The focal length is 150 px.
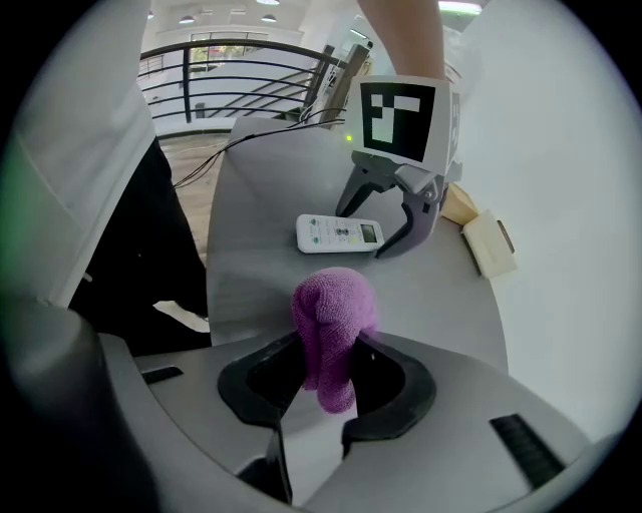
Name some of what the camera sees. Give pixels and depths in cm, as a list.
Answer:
- purple cloth (330,311): 8.1 cm

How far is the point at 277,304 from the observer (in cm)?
15.4

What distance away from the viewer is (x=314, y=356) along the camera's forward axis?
87 mm

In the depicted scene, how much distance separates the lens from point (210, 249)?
0.15 m

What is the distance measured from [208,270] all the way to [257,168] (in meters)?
0.18

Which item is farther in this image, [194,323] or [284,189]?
[194,323]

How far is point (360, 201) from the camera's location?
200 mm

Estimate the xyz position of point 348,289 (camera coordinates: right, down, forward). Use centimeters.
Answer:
(1.3, 2.1, 8.7)

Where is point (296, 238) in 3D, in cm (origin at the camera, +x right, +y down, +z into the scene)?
(-3.9, -2.0, 19.6)

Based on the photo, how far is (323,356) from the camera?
0.276ft

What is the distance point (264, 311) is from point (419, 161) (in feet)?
0.63

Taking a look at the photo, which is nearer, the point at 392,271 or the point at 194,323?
the point at 392,271

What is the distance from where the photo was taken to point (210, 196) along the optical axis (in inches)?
42.89

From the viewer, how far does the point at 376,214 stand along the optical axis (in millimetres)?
279

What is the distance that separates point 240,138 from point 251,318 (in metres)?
0.34

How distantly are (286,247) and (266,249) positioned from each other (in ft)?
0.08

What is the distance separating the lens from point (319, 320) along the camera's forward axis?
8.3cm

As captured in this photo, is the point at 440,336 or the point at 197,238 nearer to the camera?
the point at 440,336
